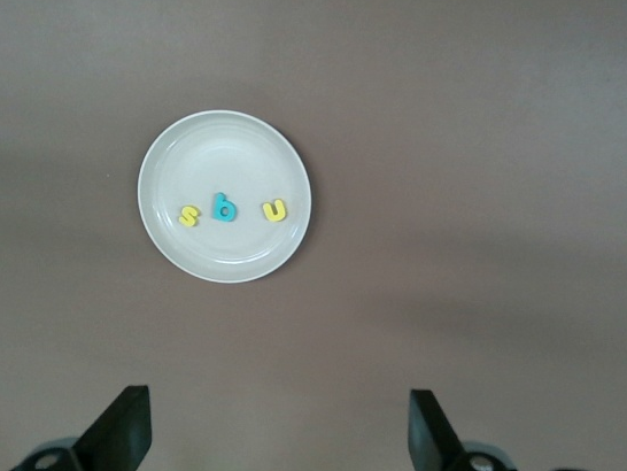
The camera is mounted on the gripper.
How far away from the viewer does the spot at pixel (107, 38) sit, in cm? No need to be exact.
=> Approximately 49cm
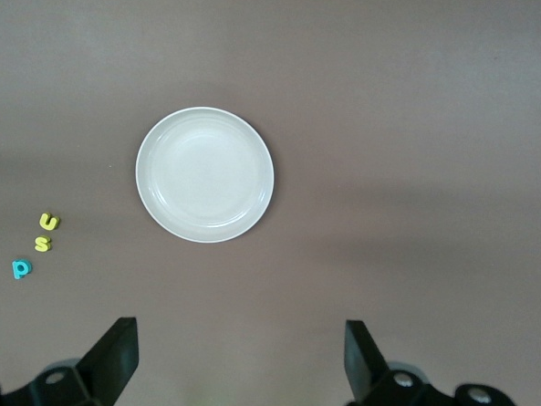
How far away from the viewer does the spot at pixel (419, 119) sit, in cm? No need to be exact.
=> Approximately 51cm
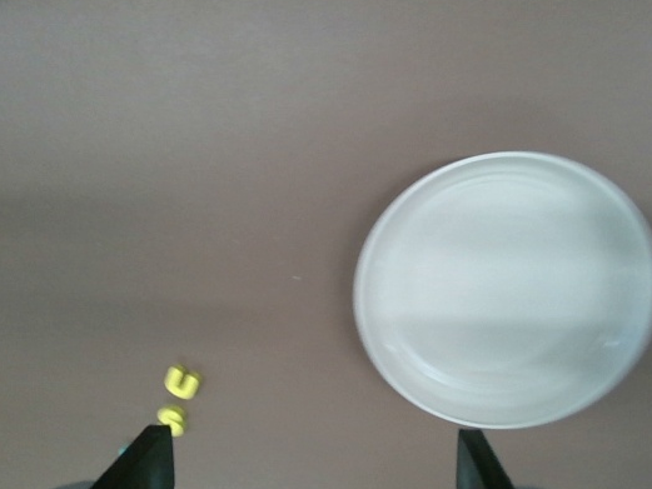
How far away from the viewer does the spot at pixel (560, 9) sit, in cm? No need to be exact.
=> Approximately 30cm
